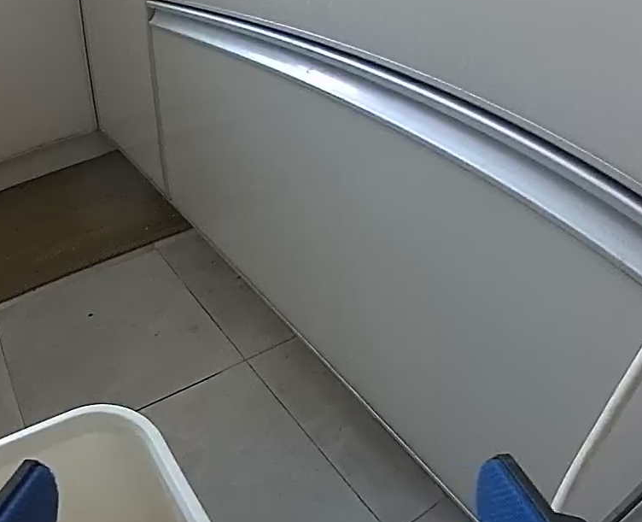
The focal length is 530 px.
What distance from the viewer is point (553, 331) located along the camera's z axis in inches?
11.55

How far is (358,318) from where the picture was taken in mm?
475

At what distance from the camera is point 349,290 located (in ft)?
1.545

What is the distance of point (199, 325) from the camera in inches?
27.97

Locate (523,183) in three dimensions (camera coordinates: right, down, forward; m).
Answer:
(0.114, -0.045, 0.280)

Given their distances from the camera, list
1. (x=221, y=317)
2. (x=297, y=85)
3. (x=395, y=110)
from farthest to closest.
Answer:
(x=221, y=317), (x=297, y=85), (x=395, y=110)

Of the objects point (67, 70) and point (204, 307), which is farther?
point (67, 70)

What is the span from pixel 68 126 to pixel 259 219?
2.196 ft

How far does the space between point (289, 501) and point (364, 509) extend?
0.081 m

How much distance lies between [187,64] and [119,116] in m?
0.377

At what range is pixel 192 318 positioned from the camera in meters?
0.720

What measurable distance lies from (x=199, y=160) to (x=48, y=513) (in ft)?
1.975

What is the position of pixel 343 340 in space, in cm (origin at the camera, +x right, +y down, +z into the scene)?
(2.2, 7.7, 51.3)

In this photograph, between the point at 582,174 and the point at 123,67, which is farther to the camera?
the point at 123,67

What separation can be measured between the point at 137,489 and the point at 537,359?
27.2 cm

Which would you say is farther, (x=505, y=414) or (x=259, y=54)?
(x=259, y=54)

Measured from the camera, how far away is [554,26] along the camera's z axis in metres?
0.230

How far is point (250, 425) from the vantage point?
0.587 metres

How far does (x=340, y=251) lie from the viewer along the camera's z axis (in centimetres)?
46.2

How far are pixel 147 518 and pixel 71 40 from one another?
0.924m

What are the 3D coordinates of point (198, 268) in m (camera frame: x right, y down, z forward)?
(-0.190, 0.011, 0.806)

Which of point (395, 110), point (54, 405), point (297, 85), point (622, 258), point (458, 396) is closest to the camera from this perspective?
point (622, 258)

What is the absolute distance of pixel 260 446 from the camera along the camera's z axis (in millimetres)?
564
